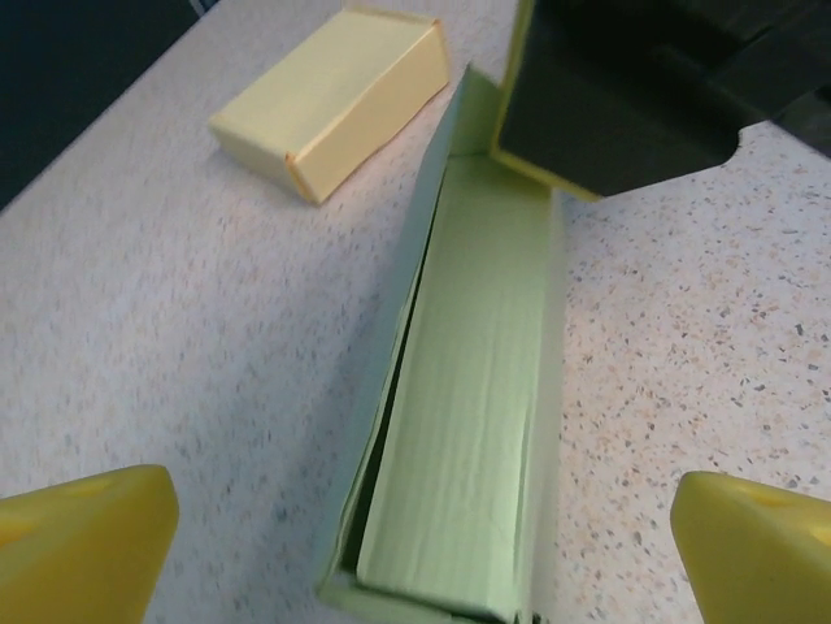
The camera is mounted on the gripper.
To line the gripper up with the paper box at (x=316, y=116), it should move seven centimetres left and four centimetres up.
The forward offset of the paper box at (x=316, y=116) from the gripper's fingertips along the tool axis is twenty-eight centimetres.
